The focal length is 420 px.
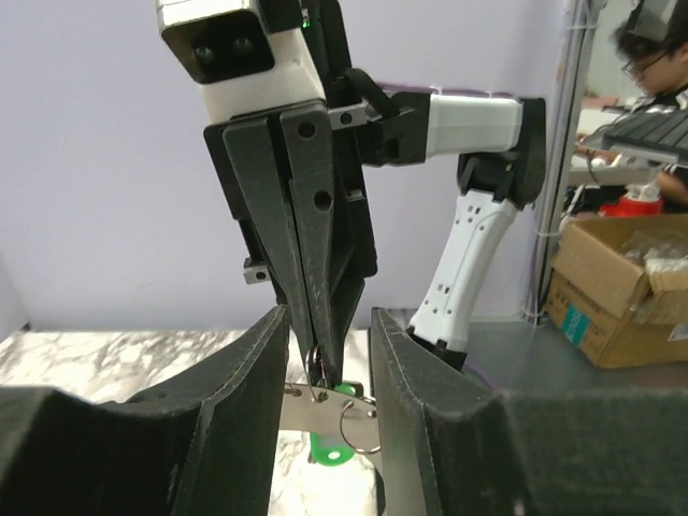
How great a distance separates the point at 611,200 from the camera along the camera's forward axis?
1.284 m

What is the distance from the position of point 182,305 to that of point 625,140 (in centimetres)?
82.3

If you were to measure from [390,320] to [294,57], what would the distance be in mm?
131

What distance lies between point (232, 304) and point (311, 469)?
16.36 inches

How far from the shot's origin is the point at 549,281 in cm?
79.6

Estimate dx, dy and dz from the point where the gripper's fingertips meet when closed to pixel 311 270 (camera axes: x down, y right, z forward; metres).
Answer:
(-0.016, -0.009, 0.039)

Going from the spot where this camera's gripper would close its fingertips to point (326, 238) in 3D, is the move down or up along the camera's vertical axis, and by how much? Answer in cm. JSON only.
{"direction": "up", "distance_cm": 3.0}

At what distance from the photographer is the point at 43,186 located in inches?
30.12

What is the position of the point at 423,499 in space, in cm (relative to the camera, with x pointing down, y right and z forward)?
(3.6, 1.2, 6.4)

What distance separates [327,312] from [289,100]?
9.9cm

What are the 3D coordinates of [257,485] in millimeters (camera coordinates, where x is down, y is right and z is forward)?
(53, -21, 99)

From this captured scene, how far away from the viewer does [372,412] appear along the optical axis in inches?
6.93

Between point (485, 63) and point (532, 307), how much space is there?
18.08 inches

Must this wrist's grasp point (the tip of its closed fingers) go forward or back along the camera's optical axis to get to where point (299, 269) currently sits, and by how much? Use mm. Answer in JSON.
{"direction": "forward", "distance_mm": 41}

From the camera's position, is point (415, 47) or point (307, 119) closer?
point (307, 119)

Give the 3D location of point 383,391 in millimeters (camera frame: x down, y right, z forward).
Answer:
(32, 9, 105)

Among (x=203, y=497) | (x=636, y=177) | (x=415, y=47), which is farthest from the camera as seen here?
(x=636, y=177)

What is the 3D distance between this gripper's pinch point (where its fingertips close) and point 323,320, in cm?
3.4

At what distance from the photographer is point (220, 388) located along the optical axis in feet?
0.255

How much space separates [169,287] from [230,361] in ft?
2.699

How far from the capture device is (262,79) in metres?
0.190

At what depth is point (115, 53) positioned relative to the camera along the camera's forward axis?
67.0 cm

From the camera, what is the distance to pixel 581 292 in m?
0.712

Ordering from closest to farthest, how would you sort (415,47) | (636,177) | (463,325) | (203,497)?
(203,497) < (463,325) < (415,47) < (636,177)

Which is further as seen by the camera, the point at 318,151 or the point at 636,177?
the point at 636,177

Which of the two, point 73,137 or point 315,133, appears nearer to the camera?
point 315,133

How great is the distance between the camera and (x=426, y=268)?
831 mm
